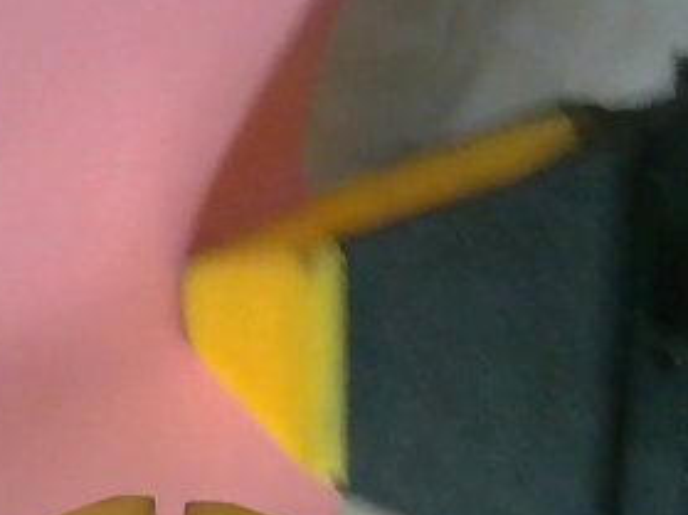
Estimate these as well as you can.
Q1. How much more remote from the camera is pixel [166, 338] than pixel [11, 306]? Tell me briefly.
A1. Looks like 0.020 m.

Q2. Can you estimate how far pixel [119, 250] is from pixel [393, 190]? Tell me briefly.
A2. Looks like 0.042 m.

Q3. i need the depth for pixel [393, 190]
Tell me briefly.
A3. About 0.145 m from the camera.

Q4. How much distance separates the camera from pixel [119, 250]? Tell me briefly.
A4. Close to 0.145 m.

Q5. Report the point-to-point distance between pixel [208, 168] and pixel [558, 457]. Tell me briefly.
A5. Looks like 0.067 m.

